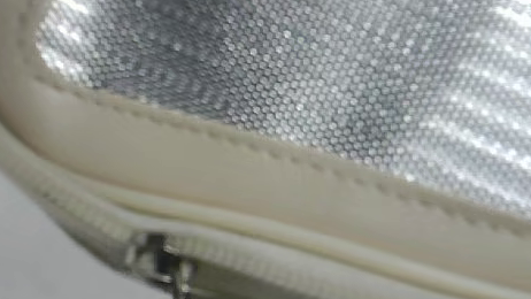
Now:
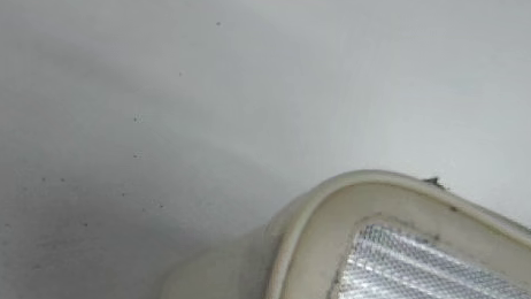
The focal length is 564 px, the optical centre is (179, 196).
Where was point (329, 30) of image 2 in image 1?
out of view
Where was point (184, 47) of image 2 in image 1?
out of view
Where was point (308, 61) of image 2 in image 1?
out of view
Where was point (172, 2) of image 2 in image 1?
out of view
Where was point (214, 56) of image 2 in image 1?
out of view
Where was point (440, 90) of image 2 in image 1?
out of view
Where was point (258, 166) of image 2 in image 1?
out of view
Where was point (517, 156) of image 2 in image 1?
out of view
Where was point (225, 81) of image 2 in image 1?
out of view
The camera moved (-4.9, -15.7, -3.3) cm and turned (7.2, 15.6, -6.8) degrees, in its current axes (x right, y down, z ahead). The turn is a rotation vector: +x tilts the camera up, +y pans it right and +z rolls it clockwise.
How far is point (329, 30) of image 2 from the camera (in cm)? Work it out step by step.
In image 1: out of view, so can't triangulate
Depth ≈ 33.2 cm
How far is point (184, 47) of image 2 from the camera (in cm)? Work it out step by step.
In image 1: out of view, so can't triangulate
Depth ≈ 30.8 cm
